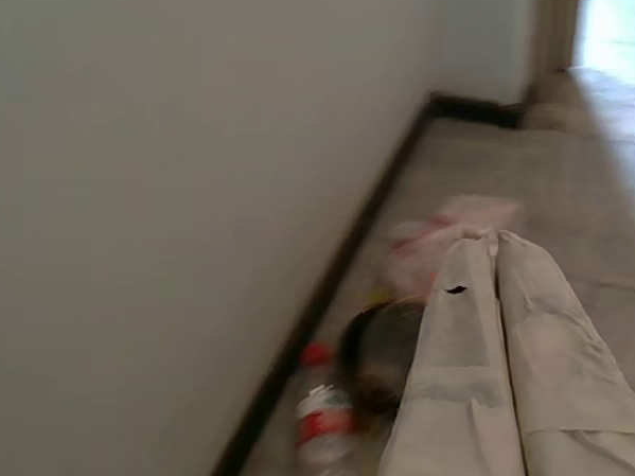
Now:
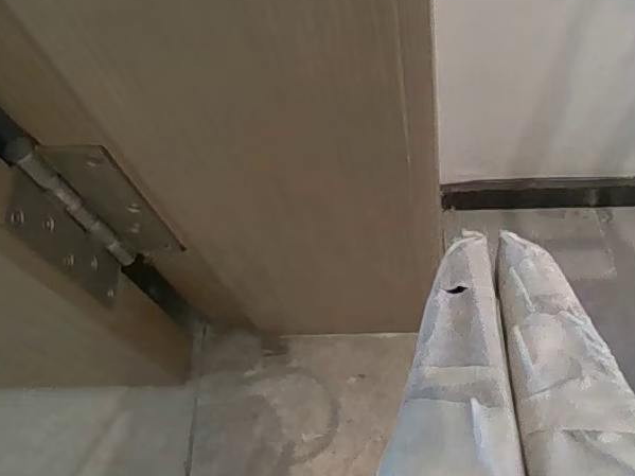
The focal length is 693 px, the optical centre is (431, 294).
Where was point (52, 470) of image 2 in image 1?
out of view
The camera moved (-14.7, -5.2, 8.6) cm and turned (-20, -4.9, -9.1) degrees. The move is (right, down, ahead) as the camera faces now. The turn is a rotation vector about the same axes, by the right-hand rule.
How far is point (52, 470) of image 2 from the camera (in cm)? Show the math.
In image 1: out of view, so can't triangulate
Estimated depth ~ 68.0 cm
